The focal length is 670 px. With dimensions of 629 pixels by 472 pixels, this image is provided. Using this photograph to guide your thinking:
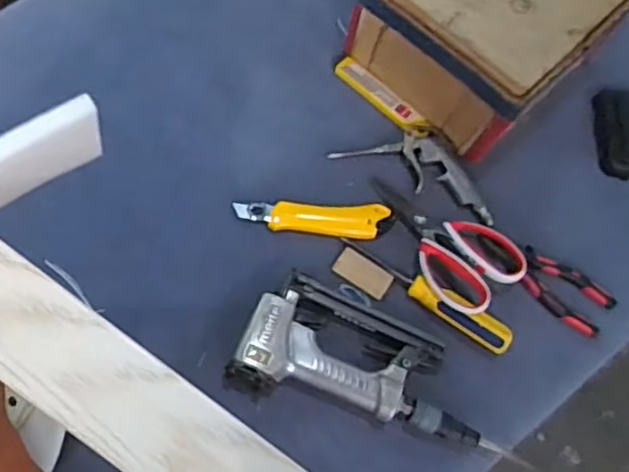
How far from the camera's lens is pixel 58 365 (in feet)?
0.744

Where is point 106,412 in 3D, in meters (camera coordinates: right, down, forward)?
(-0.073, 0.062, 0.225)

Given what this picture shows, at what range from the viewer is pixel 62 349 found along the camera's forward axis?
229 mm

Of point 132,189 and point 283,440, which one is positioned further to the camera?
point 132,189

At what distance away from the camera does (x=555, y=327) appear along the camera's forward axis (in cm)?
79.0

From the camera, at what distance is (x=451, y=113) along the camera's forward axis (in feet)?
2.717

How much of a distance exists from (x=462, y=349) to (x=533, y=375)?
9.6cm

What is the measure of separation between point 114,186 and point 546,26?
0.504m

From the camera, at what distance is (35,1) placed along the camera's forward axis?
2.738 ft

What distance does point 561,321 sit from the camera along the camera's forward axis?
0.792m

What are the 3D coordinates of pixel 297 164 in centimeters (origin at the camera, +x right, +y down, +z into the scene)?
(-2.4, -8.3, 81.0)

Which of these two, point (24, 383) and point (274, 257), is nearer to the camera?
point (24, 383)

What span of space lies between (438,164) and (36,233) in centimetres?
47.9

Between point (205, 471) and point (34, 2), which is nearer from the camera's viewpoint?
point (205, 471)

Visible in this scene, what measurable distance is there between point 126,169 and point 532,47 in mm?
465

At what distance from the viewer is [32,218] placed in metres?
0.754

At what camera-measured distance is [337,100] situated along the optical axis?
0.845 meters

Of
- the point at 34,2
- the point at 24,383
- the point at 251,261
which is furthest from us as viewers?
the point at 34,2

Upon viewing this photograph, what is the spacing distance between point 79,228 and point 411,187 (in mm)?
390

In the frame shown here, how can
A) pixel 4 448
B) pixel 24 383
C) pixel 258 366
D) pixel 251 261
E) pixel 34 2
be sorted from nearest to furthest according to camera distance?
1. pixel 24 383
2. pixel 4 448
3. pixel 258 366
4. pixel 251 261
5. pixel 34 2

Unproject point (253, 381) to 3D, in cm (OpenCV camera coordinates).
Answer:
(-6.4, 14.8, 67.4)

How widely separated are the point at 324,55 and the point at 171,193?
0.856 feet

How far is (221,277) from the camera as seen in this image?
746 millimetres
